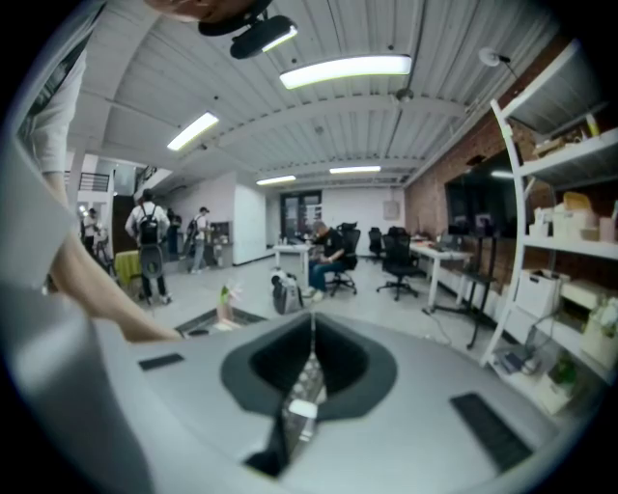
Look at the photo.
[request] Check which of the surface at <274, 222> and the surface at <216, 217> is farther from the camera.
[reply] The surface at <274, 222>
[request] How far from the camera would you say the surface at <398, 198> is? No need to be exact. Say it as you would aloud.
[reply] Four hundred forty-two centimetres
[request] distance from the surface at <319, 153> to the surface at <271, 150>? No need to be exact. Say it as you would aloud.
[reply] One hundred twelve centimetres
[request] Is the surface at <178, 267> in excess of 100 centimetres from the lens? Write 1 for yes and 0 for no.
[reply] 1
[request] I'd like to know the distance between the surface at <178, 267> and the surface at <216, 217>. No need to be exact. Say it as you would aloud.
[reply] One hundred eighty-two centimetres
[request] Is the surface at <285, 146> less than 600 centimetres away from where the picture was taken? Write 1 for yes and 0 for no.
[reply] 1
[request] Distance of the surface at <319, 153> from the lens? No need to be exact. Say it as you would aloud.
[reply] Three hundred seventeen centimetres
